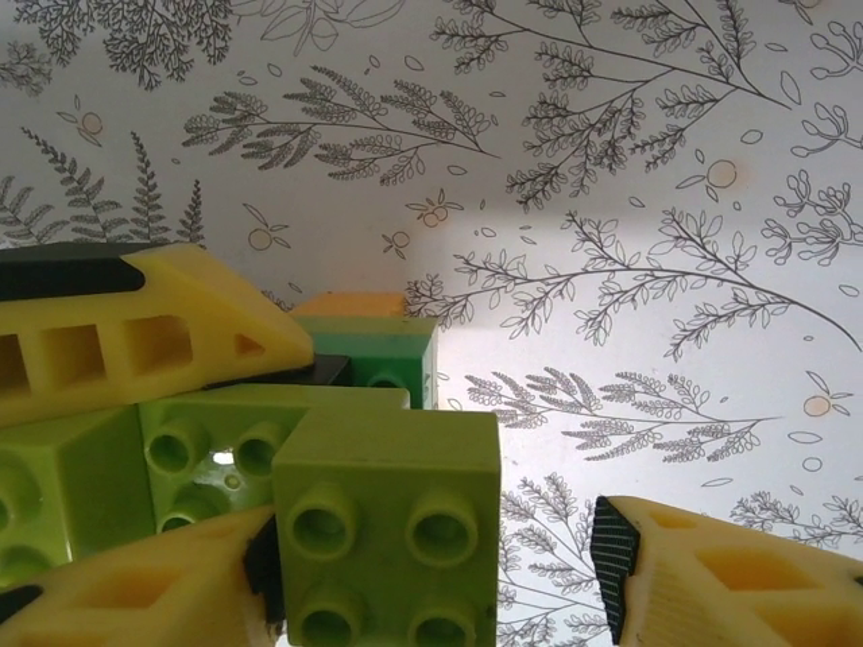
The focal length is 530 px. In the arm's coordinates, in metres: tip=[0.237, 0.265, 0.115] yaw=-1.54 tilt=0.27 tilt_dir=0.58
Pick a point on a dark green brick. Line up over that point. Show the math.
Dark green brick: at (384, 353)
Spot straight below the gripper: (442, 523)
Offset right in the image ~ -0.016 m
Offset up in the image ~ 0.023 m
Image right, in the arm's axes = (cos(yaw), sin(yaw)) = (cos(-1.54), sin(-1.54)) = (0.031, -1.000)
Image up, in the arm's axes = (-sin(yaw), cos(yaw)) = (1.000, 0.031)
Move = offset right * image right + offset up * image up = -0.016 * (0.031, -1.000) + 0.023 * (1.000, 0.031) = (0.023, 0.017) m
Target = tip + move = (0.237, 0.265) + (0.023, 0.017) = (0.260, 0.282) m
Distance to move = sqrt(0.023**2 + 0.017**2) = 0.029 m
Lined up to begin with (within 0.02 m)? 0.029 >= 0.02, so no
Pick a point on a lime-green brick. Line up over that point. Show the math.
Lime-green brick: at (384, 518)
Spot straight below the gripper: (442, 523)
Offset right in the image ~ -0.006 m
Offset up in the image ~ 0.012 m
Image right, in the arm's axes = (cos(yaw), sin(yaw)) = (cos(-1.54), sin(-1.54)) = (0.031, -1.000)
Image up, in the arm's axes = (-sin(yaw), cos(yaw)) = (1.000, 0.031)
Move = offset right * image right + offset up * image up = -0.006 * (0.031, -1.000) + 0.012 * (1.000, 0.031) = (0.012, 0.006) m
Target = tip + move = (0.237, 0.265) + (0.012, 0.006) = (0.249, 0.271) m
Distance to move = sqrt(0.012**2 + 0.006**2) = 0.013 m
Lined up to begin with (within 0.02 m)? 0.013 < 0.02, so yes
